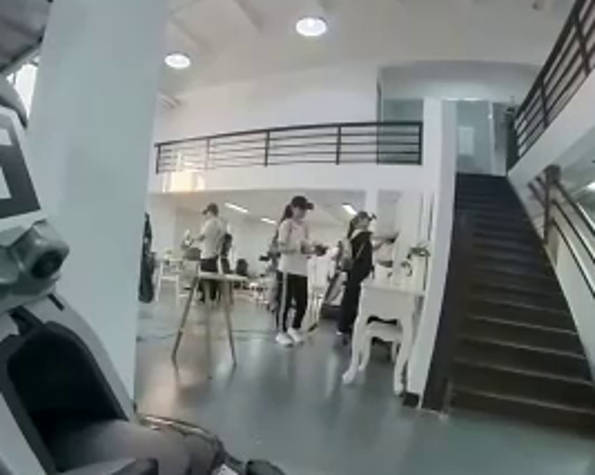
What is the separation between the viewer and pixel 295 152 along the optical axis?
22.525 feet

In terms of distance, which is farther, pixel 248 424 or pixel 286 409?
pixel 286 409

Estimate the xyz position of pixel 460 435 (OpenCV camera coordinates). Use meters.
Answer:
(1.037, 1.124, 1.810)

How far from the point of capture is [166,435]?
5.46 inches

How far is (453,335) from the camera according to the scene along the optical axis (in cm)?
217.6

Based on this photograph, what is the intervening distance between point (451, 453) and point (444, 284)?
1031 millimetres

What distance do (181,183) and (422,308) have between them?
5.97 metres

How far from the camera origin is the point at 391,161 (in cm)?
655.5

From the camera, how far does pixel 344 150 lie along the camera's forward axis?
6709mm

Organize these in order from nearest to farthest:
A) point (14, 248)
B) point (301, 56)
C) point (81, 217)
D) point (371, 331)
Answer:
point (14, 248)
point (81, 217)
point (371, 331)
point (301, 56)

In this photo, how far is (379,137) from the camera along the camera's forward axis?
6631 mm

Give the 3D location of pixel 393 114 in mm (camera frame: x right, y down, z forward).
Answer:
(1906, -2385, 6742)

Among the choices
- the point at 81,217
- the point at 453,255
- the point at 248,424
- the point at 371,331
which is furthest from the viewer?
the point at 371,331

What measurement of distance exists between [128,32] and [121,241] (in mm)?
557

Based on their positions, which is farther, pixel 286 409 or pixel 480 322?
pixel 480 322

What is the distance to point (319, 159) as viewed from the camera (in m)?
6.76

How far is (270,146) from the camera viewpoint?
6942mm

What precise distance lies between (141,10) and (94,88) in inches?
11.75

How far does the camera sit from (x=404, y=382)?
242.2 cm

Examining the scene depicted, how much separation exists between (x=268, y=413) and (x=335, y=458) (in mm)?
526

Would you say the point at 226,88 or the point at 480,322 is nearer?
the point at 480,322

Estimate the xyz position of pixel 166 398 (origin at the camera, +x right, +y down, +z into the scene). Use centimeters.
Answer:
(-78.0, 98.7, 180.3)

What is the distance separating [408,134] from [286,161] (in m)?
2.38
